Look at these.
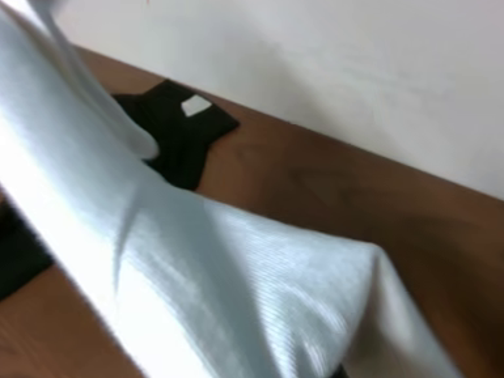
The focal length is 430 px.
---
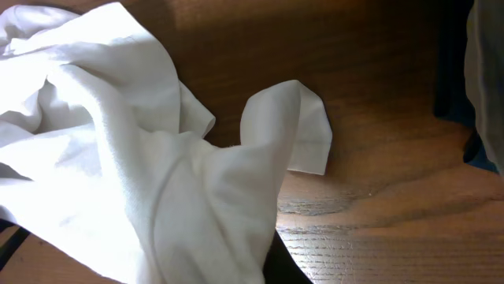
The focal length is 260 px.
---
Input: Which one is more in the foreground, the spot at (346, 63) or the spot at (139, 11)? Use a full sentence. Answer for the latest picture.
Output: Measured from the camera, the closer of the spot at (346, 63) and the spot at (139, 11) is the spot at (346, 63).
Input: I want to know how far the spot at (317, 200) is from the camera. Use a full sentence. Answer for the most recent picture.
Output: The spot at (317, 200) has a depth from the camera of 17 centimeters.
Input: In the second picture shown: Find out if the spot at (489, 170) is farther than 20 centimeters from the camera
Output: No
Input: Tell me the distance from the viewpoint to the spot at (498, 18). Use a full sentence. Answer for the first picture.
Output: Seen from the camera, the spot at (498, 18) lies at a depth of 45 centimeters.
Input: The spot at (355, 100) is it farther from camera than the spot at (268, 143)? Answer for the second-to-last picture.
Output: No
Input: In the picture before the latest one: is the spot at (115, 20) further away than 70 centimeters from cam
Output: Yes
